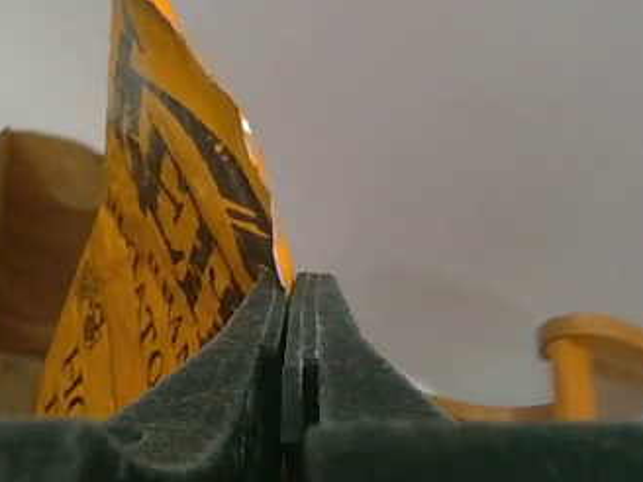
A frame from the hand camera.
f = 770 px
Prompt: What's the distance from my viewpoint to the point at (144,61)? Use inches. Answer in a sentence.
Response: In camera coordinates, the point at (144,61) has a depth of 6.9 inches.

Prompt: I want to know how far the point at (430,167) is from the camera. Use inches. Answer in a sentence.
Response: The camera sees the point at (430,167) at a depth of 19.3 inches.

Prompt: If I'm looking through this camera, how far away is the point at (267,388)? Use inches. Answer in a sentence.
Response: The camera's distance to the point at (267,388) comes out to 3.6 inches.

